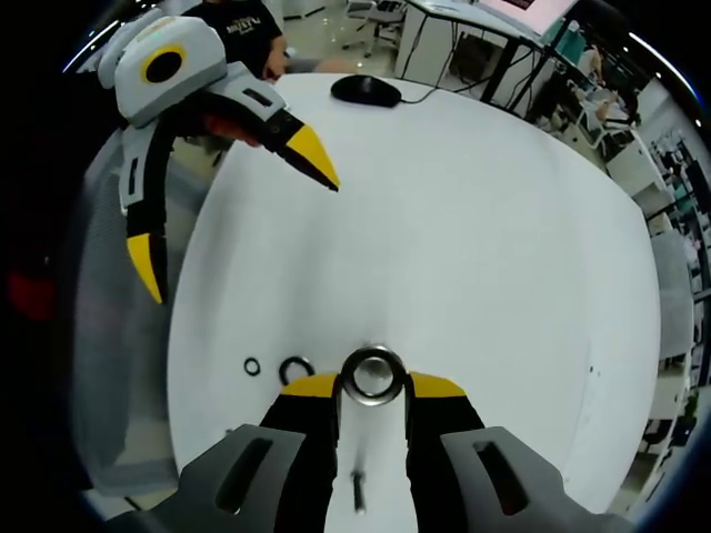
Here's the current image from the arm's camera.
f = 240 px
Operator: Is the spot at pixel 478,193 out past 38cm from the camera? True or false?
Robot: False.
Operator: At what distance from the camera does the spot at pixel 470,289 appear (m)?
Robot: 0.229m.
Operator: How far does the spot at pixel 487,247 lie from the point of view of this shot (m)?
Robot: 0.243m.
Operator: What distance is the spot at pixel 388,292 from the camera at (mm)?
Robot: 223mm.
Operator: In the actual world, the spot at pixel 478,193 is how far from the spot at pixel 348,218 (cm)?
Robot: 16.7cm.
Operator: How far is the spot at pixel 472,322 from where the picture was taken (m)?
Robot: 0.220m.
